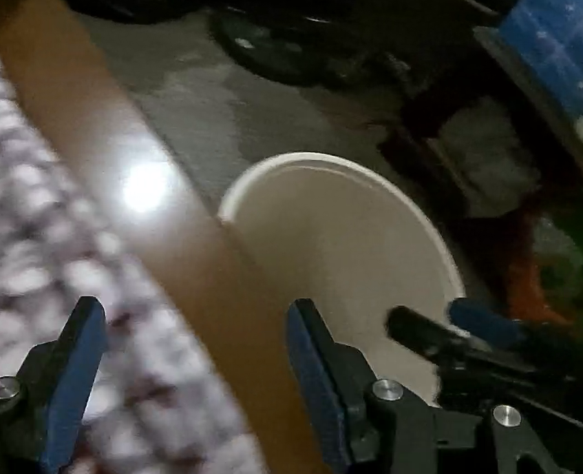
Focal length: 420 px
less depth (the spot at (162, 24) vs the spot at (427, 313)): spot at (427, 313)
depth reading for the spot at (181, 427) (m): 0.137
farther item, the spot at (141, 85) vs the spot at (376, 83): spot at (376, 83)
